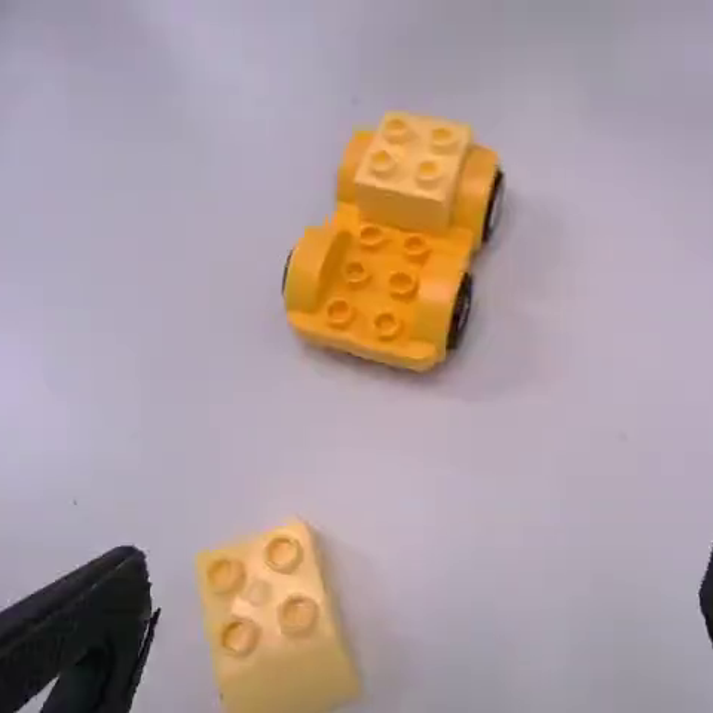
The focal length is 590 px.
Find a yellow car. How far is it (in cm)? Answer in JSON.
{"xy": [375, 282], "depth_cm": 19.7}
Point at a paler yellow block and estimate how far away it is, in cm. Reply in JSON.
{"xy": [269, 617], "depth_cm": 15.3}
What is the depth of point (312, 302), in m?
0.19
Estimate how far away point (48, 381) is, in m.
0.20
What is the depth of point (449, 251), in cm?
20.2
